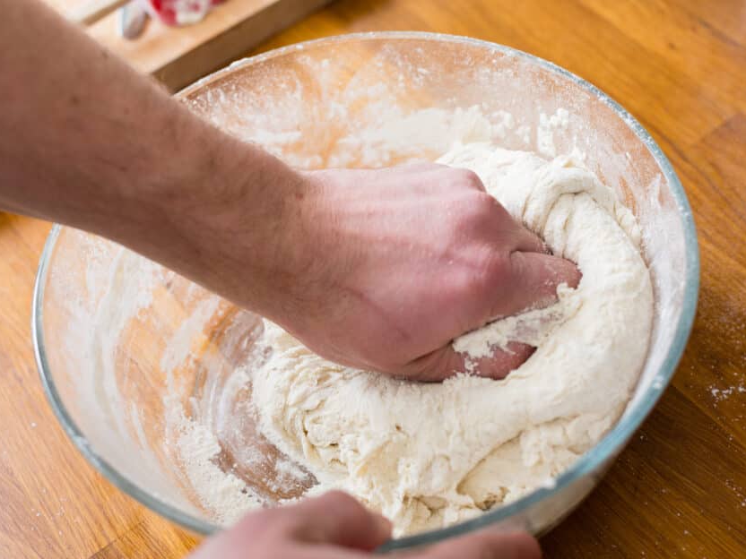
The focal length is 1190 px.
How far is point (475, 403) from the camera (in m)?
0.502
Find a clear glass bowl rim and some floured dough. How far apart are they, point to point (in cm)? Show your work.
Clear glass bowl rim: at (496, 512), depth ≈ 41.8 cm
Floured dough: at (481, 414), depth ≈ 49.8 cm
Offset across the image ≈ 2.8 cm
Depth offset = 49.8 - 41.8 = 8.0 cm
Distance = √(offset across the image² + depth offset²) = √(2.8² + 8.0²) = 8.5 cm
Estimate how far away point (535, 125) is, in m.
0.589
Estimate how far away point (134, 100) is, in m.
0.430
